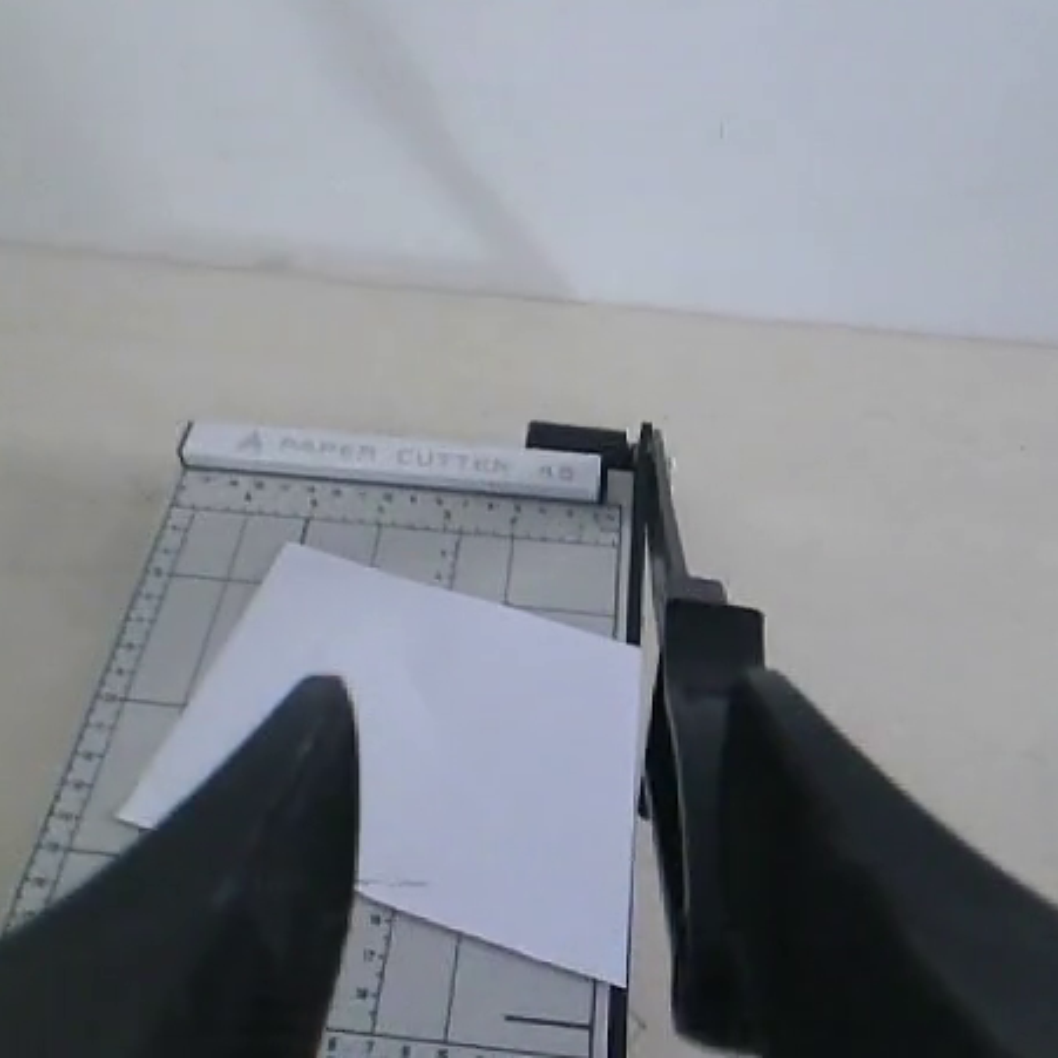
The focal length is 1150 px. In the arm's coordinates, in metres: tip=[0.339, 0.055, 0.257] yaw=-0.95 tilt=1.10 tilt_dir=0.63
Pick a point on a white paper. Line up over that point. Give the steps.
White paper: pixel (496, 711)
Spot straight below the gripper: below the picture
Offset right in the picture ≈ -0.015 m
Offset up in the picture ≈ 0.139 m
Picture right, in the arm's axes = (cos(yaw), sin(yaw)) = (cos(-0.95), sin(-0.95)) = (0.582, -0.813)
Picture up, in the arm's axes = (-sin(yaw), cos(yaw)) = (0.813, 0.582)
Move = offset right × picture right + offset up × picture up = -0.015 × (0.582, -0.813) + 0.139 × (0.813, 0.582) = (0.104, 0.093) m
New position = tip + move = (0.339, 0.055) + (0.104, 0.093) = (0.443, 0.148) m
Length of the move = √(0.104² + 0.093²) = 0.140 m
Lined up before the move (within 0.02 m)? 0.140 ≥ 0.02, so no
